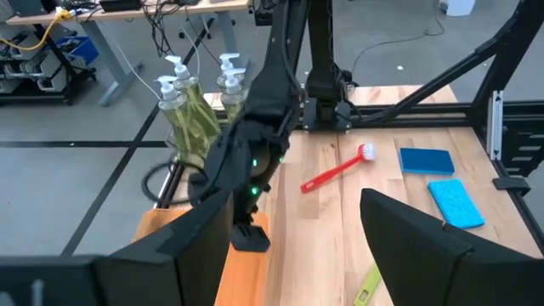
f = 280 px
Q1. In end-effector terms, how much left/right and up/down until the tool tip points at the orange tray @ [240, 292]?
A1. 71 mm to the left; 342 mm down

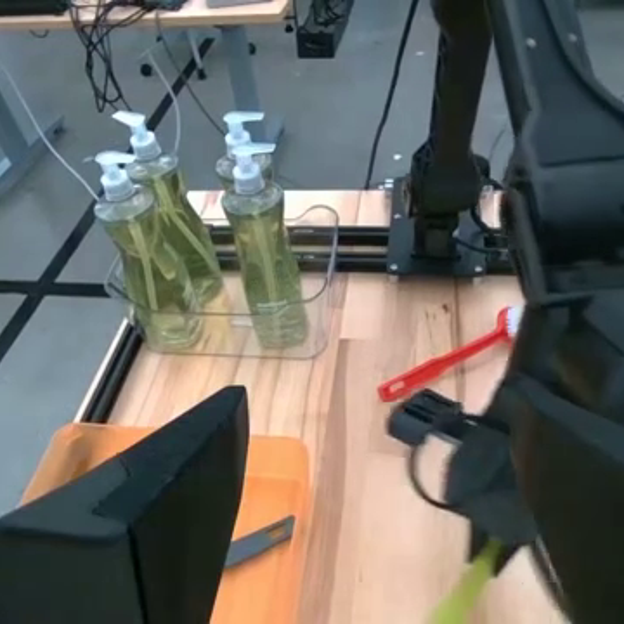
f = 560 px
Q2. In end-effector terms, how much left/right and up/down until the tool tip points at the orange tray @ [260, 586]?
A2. 74 mm to the left; 337 mm down

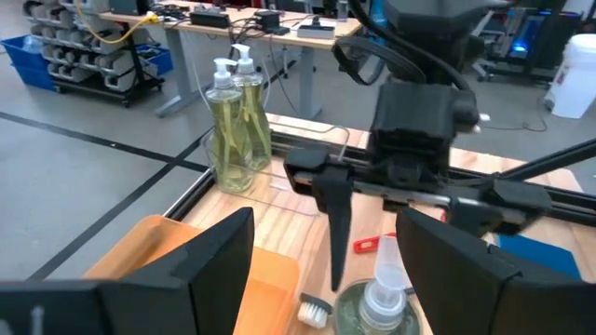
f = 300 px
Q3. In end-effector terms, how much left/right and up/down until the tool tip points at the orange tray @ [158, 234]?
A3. 233 mm to the left; 198 mm down

